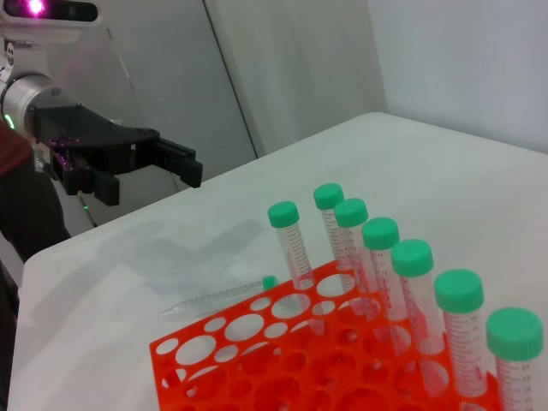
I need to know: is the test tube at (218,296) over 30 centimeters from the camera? Yes
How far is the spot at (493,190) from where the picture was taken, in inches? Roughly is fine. Approximately 22 inches
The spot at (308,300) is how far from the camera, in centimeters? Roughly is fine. Approximately 39 centimeters
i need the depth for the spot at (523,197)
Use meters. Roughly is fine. Approximately 0.53 meters
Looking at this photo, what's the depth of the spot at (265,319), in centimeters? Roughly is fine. Approximately 38 centimeters
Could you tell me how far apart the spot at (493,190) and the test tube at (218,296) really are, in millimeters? Approximately 310 millimeters
